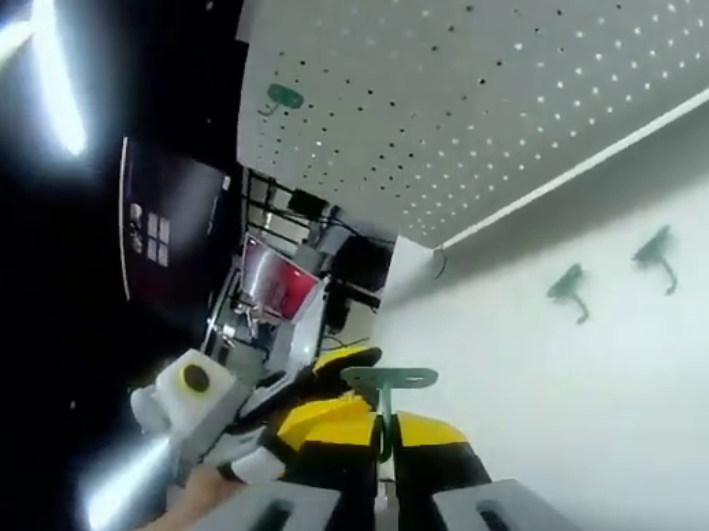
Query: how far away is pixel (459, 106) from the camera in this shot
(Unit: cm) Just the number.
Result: 23.7
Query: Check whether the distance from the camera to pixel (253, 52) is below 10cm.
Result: no
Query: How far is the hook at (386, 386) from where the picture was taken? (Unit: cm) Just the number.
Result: 13.4
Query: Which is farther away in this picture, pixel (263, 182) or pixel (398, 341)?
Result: pixel (263, 182)
